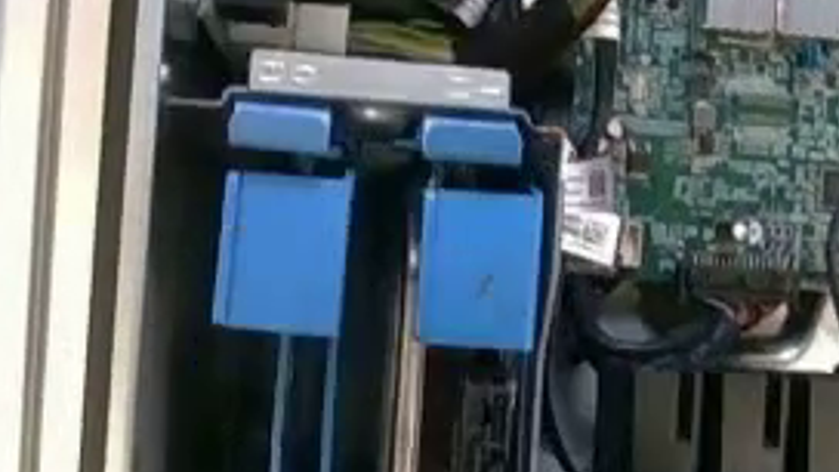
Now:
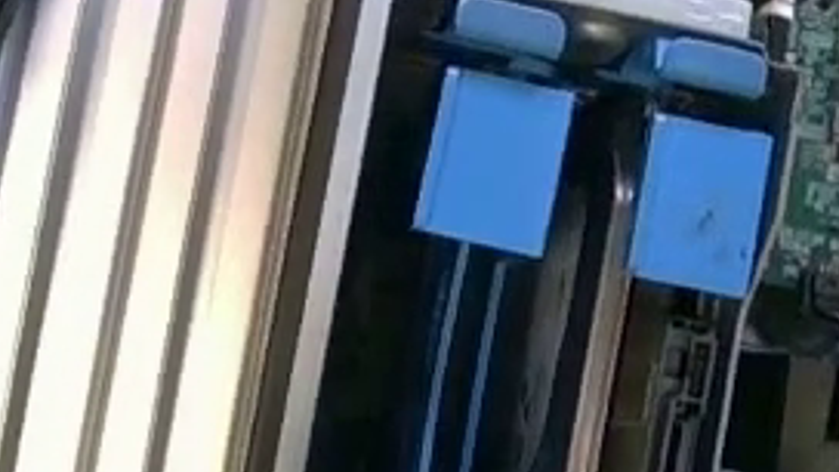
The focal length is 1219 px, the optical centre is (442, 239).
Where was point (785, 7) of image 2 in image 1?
[608, 28]
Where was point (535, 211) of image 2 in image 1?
[325, 294]
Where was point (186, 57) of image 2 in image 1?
[70, 127]
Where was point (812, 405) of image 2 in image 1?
[661, 410]
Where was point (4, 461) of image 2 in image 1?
out of view
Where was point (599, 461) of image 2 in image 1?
out of view
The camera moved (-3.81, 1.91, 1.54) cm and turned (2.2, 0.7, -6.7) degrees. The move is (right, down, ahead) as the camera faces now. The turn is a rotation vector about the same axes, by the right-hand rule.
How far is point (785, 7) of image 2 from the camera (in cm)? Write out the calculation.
Match in image 1: (608, 28)
Lens distortion: small
Corrected for the turn = (608, 28) rotated by (-2.2, -0.7, 6.7) degrees = (613, 96)
Shift in x = 613 − 785 = -172 px
Pixels from centre = 613 − 442 = 171 px
Depth = (focal length × move right − pixels from centre × move ahead) / shift = (1219 × (-3.81) − 171 × 1.54) / (-172) = (-4644.39 − 263.34) / (-172) = -4907.73 / (-172) = 28.5 cm
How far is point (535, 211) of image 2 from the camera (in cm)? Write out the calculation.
Match in image 1: (325, 294)
Lens distortion: small
Corrected for the turn = (325, 294) rotated by (-2.2, -0.7, 6.7) degrees = (301, 326)
Shift in x = 301 − 535 = -234 px
Pixels from centre = 301 − 442 = -141 px
Depth = (focal length × move right − pixels from centre × move ahead) / shift = (1219 × (-3.81) − (-141) × 1.54) / (-234) = (-4644.39 − (-217.14)) / (-234) = -4427.25 / (-234) = 18.9 cm
